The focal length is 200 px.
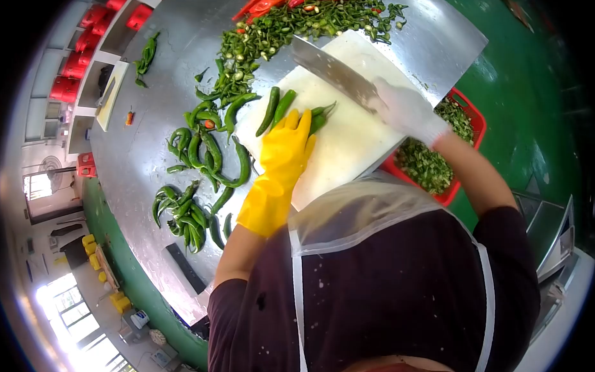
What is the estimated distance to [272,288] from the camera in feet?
0.655

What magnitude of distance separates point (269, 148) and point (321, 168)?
140mm

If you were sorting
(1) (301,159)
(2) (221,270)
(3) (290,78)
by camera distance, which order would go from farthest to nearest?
(3) (290,78), (1) (301,159), (2) (221,270)

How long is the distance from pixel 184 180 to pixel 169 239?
0.905 ft

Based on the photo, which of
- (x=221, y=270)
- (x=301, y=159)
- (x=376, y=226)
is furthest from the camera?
(x=301, y=159)

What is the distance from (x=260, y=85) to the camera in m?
0.494

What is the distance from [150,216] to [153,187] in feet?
0.473

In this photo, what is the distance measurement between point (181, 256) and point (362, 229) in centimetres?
74.1

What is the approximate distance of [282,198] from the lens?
0.372 m

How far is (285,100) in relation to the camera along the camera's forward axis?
446 millimetres

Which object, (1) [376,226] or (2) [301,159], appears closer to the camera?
(1) [376,226]

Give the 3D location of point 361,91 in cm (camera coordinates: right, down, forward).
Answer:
(11.7, -17.7, 32.5)

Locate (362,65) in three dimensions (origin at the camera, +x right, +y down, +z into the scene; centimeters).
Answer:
(15.4, -29.4, 39.4)

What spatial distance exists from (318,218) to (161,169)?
67.9cm

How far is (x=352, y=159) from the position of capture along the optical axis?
1.459 feet

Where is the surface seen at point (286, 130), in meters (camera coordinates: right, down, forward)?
(-0.023, -0.112, 0.385)

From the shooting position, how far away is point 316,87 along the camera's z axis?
1.460 feet

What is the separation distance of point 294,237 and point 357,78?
0.911 feet

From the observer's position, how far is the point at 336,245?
20.5cm

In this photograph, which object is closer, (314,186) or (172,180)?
(314,186)

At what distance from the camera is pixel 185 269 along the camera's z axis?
2.038 feet

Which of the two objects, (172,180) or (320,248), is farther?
(172,180)

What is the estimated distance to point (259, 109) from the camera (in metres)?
0.476
